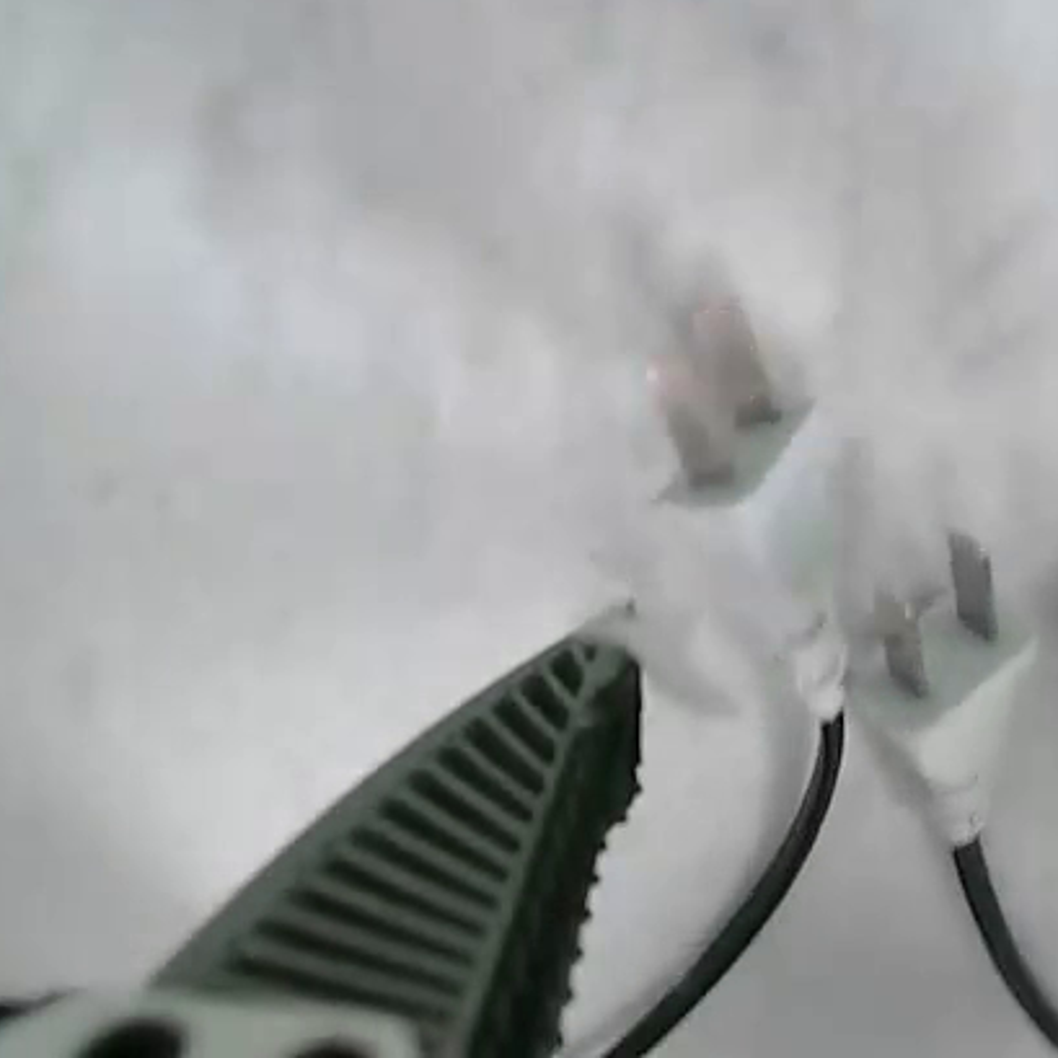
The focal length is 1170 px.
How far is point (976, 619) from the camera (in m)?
0.163
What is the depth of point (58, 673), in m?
0.187
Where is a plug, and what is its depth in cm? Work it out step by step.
Pixel: (935, 702)
Edge pixels: (874, 665), (1013, 705)
Apparent size = sqrt((1013 - 874)**2 + (705 - 665)**2) = 145 px
Real size ~ 2.1 cm
Depth = focal length * real size / apparent size = 1170 * 2.1 / 145 = 16.9 cm
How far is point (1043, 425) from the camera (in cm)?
14.6
